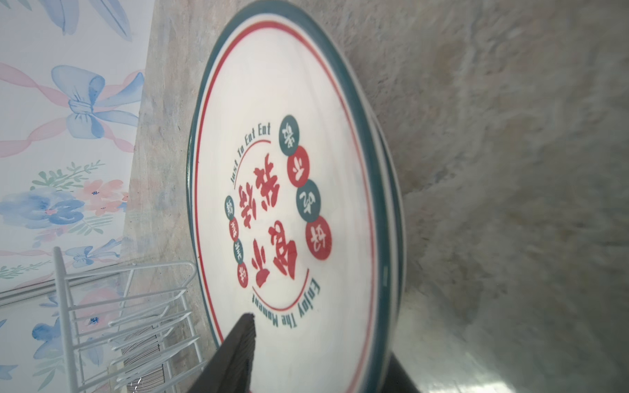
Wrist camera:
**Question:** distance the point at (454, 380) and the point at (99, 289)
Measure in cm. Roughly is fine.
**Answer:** About 110 cm

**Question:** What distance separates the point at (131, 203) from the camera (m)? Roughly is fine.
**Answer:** About 0.51 m

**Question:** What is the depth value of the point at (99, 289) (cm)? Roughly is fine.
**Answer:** About 79 cm

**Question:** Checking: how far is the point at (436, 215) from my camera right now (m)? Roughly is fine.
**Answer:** About 0.10 m

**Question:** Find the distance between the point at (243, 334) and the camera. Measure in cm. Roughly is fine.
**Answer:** About 8 cm

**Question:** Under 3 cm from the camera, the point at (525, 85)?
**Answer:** No

